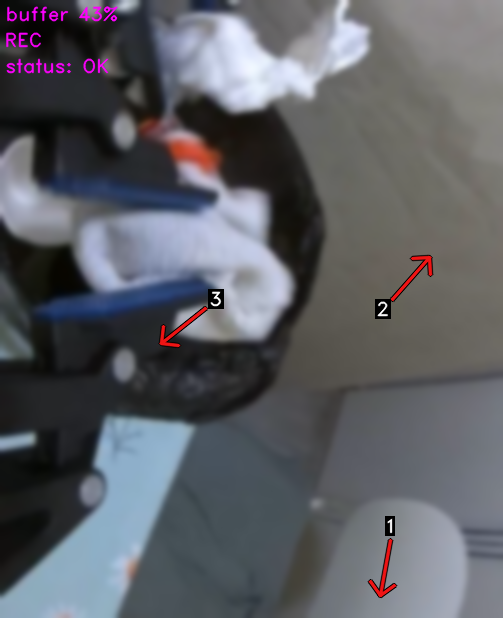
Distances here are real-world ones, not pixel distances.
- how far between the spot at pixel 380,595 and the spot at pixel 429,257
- 60.5 centimetres
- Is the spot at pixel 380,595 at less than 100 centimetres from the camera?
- Yes
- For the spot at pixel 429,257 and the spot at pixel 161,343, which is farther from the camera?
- The spot at pixel 429,257
